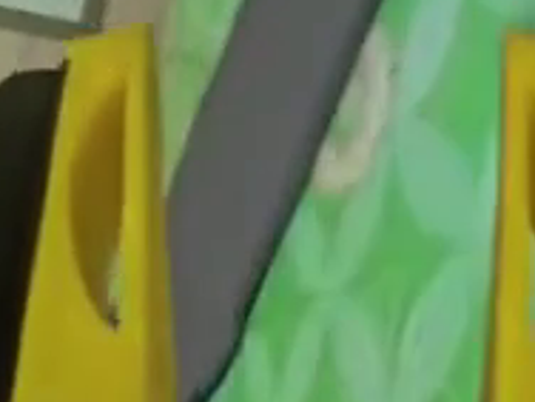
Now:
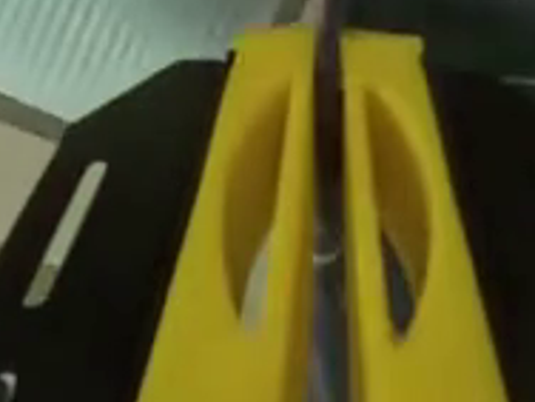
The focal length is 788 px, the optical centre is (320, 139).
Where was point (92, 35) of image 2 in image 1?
out of view
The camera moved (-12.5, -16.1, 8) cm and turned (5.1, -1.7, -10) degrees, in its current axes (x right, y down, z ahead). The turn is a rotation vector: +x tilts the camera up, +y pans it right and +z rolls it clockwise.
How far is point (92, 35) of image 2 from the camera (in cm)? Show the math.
Same point in image 1: out of view, so can't triangulate
Depth ≈ 93.7 cm
